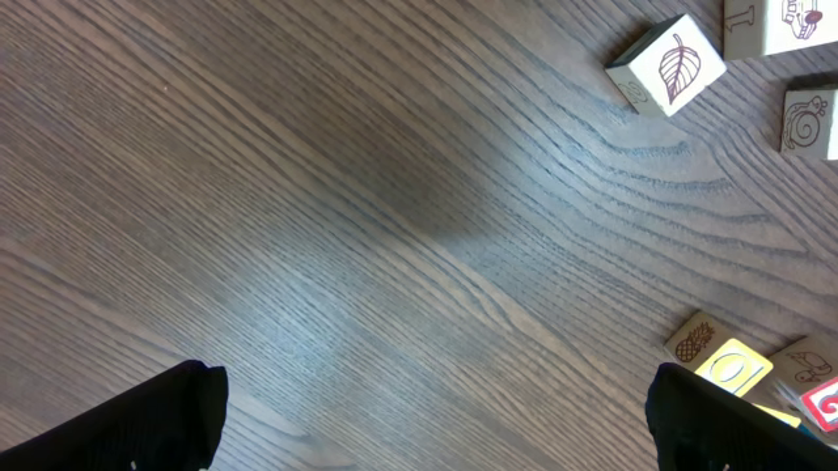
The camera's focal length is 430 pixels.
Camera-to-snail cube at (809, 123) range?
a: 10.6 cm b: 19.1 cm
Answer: b
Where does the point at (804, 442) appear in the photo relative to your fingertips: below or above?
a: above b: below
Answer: b
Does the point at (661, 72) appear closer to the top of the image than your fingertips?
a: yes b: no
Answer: a
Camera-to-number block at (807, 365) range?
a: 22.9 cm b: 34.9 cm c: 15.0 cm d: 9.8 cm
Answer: a
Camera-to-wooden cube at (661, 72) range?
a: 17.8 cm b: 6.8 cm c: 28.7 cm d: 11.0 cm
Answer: a
